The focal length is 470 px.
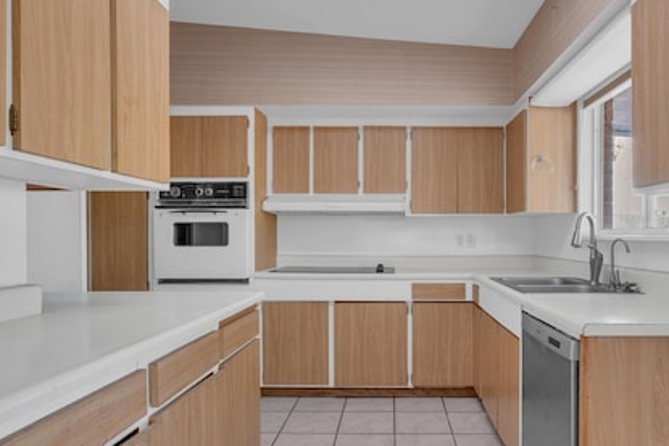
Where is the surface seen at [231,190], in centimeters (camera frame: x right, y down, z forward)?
(-76, -24, 376)

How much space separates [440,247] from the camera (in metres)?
4.18

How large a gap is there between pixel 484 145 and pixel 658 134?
2364 mm

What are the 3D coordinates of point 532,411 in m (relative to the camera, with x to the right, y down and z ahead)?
(0.86, 0.82, 1.94)

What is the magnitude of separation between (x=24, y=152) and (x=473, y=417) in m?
2.90

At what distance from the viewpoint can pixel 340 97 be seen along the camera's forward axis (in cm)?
381

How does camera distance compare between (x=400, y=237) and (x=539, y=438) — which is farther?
(x=400, y=237)

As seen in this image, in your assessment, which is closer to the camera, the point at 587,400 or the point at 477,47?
the point at 587,400

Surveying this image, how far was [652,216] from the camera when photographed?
233 centimetres

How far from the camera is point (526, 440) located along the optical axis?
6.71 feet

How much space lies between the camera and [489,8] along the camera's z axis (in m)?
3.10

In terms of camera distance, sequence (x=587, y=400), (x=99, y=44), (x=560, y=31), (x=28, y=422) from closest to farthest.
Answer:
(x=28, y=422) → (x=587, y=400) → (x=99, y=44) → (x=560, y=31)

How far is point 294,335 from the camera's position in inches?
145

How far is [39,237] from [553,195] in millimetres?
3725

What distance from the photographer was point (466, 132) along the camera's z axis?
3944 mm

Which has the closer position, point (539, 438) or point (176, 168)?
point (539, 438)

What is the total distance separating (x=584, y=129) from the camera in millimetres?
3132

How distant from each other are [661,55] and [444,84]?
2.22m

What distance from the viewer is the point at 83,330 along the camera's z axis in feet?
4.81

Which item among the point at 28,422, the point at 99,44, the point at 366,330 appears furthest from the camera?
the point at 366,330

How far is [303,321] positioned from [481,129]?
2.16 meters

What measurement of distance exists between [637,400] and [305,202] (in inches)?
117

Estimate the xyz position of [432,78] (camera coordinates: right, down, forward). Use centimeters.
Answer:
(79, -115, 373)
